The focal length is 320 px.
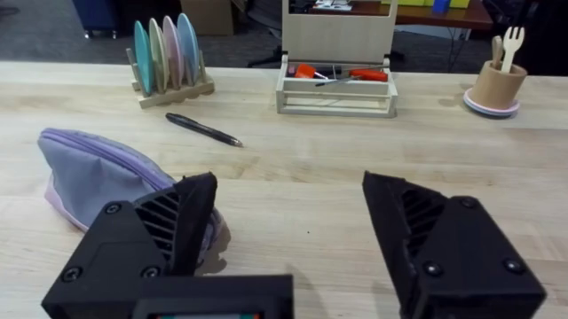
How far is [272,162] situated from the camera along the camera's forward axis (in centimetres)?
42.9

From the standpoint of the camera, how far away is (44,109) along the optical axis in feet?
1.75

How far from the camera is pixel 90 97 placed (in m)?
0.56

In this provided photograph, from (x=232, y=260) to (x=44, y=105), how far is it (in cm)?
45.7

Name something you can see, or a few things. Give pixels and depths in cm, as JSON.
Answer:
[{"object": "bag", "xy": [98, 173], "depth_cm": 29.6}]

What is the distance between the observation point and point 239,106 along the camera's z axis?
0.53 metres

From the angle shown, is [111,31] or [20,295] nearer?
[20,295]

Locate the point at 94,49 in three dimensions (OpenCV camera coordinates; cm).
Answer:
(-177.8, -97.5, 298.4)

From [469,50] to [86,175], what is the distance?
3.16 meters

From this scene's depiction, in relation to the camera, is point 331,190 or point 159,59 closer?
point 331,190

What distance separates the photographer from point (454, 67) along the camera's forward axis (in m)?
2.52

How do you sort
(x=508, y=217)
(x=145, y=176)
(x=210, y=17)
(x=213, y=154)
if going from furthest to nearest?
(x=210, y=17) → (x=213, y=154) → (x=508, y=217) → (x=145, y=176)

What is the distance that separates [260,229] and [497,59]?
43.5 cm

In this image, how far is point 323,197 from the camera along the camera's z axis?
1.250 feet

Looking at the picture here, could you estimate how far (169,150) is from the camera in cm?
45.0

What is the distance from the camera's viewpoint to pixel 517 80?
47.3 centimetres

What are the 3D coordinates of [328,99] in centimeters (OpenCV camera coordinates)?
(6.7, -9.0, 52.9)

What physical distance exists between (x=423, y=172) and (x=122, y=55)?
10.141 feet
